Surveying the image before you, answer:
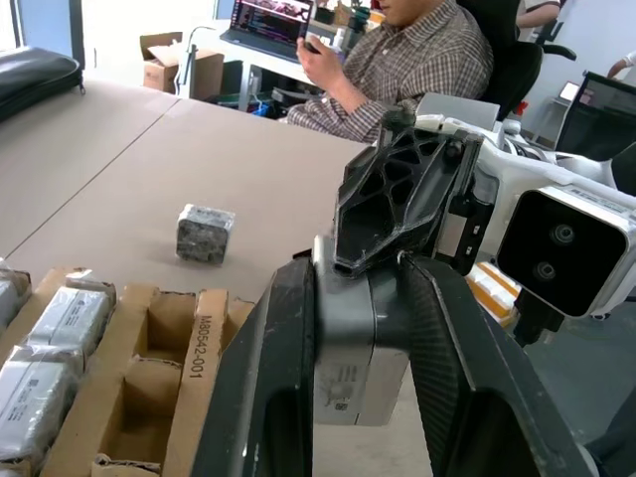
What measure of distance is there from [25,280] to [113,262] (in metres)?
0.091

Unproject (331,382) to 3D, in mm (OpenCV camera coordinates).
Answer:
(3, 34, 93)

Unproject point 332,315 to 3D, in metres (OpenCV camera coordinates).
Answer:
(0.003, 0.016, 0.085)

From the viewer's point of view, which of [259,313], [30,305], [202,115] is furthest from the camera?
[202,115]

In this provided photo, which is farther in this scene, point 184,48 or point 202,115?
point 184,48

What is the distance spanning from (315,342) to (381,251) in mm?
27

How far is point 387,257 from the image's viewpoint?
100 millimetres

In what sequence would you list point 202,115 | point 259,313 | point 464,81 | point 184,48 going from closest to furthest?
point 259,313 → point 202,115 → point 464,81 → point 184,48

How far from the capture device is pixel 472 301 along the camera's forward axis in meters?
0.075

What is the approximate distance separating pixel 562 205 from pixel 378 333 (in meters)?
0.098

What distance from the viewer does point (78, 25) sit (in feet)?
3.296

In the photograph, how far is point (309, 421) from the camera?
62mm

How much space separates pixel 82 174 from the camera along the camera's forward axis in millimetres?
379

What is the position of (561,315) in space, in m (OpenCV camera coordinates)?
(0.098, 0.030, 0.156)

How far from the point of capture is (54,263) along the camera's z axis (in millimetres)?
279

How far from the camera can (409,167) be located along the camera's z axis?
0.364ft

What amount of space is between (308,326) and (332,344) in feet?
0.050

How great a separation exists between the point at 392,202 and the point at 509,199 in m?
0.078

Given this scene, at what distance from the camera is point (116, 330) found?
202 mm

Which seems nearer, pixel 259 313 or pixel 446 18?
pixel 259 313

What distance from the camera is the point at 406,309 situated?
90 mm

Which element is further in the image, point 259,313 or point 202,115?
point 202,115

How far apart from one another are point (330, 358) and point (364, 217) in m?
0.036
